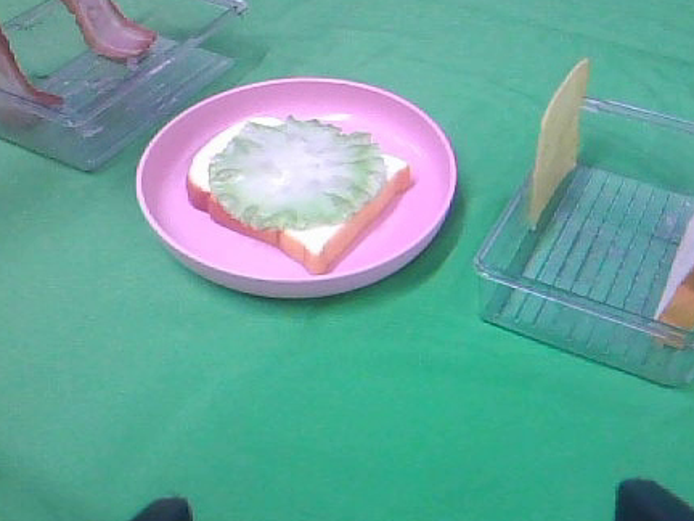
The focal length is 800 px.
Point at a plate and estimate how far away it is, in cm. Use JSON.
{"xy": [230, 259], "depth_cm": 49.8}
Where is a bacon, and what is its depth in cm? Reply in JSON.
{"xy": [113, 36], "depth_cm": 64.7}
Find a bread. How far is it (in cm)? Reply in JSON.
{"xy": [317, 248], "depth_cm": 48.3}
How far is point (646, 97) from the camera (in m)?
0.63
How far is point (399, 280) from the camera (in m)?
0.49
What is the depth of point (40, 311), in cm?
47.3
